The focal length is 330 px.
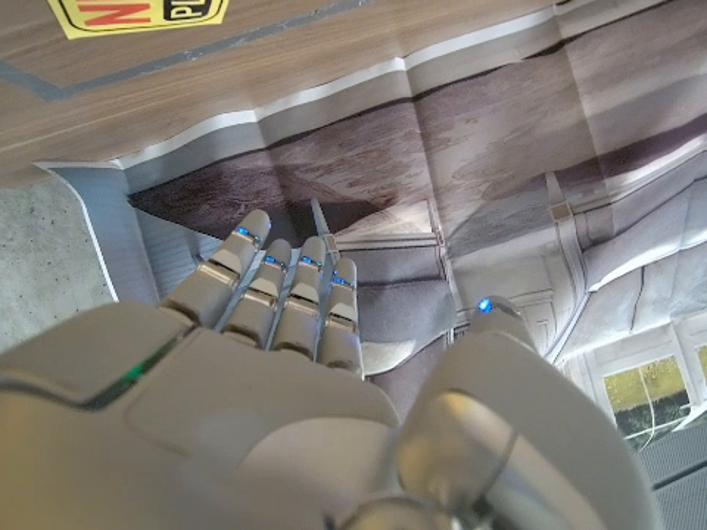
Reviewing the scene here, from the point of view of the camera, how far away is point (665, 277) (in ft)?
2.152

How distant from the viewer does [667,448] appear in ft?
4.320

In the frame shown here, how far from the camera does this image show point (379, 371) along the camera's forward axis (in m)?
0.540

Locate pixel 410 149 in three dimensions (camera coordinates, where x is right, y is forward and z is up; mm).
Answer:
(86, 509, 164)

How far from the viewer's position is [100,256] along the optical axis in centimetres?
40.2

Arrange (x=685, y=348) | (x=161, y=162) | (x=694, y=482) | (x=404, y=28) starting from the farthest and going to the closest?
(x=694, y=482) → (x=685, y=348) → (x=161, y=162) → (x=404, y=28)

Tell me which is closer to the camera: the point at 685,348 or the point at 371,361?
the point at 371,361

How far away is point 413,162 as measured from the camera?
0.512 m

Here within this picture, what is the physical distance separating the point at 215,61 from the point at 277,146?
193 mm

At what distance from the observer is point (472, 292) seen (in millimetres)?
545

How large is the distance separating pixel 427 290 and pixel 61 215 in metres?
0.659

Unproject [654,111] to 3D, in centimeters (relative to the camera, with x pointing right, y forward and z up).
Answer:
(43.4, 49.6, 20.5)

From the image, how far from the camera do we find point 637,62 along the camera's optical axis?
1.635 ft

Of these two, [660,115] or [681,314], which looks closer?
[660,115]

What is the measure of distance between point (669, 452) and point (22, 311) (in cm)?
200.5

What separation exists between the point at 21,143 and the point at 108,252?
0.453 ft

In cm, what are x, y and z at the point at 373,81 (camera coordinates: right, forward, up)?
(2.9, 49.2, 25.1)

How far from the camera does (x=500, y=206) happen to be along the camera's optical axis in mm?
533

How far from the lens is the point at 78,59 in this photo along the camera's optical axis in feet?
0.754

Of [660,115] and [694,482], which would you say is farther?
[694,482]

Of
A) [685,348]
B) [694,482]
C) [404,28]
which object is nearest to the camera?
[404,28]

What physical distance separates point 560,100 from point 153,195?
64.1cm

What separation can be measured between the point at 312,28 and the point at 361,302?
1.114 feet
